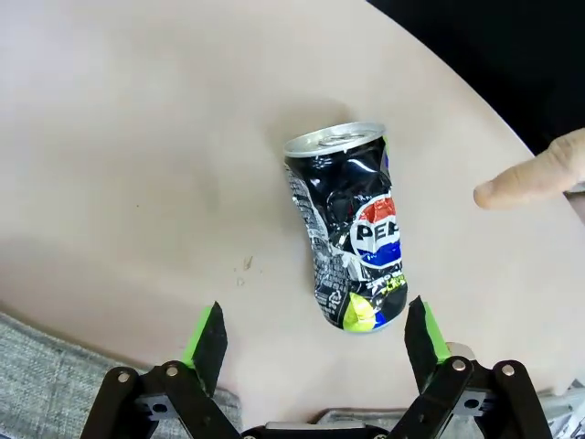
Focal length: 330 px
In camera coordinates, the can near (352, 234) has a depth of 0.158 m.
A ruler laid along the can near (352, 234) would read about 0.110 m.
